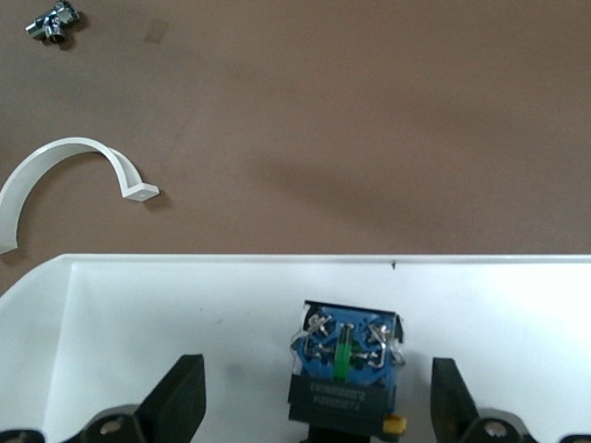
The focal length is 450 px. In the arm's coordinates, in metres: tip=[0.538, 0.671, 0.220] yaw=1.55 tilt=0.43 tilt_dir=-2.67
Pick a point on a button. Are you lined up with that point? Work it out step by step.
Button: pixel (315, 379)
Spot straight below the gripper: (321, 372)
Error right in the picture ~ 0.001 m
Error up in the picture ~ -0.002 m
Picture right, in the arm's axes = (cos(yaw), sin(yaw)) = (cos(1.55), sin(1.55)) = (0.021, 1.000)
Picture up, in the arm's axes = (-sin(yaw), cos(yaw)) = (-1.000, 0.021)
Move = error right * picture right + error up * picture up = 0.001 * (0.021, 1.000) + (-0.002) * (-1.000, 0.021) = (0.002, 0.001) m
Goal = tip + move = (0.538, 0.671) + (0.002, 0.001) = (0.540, 0.672) m
Length of the move = sqrt(0.002**2 + 0.001**2) = 0.002 m
Lined up (within 0.02 m)? 0.002 < 0.02, so yes
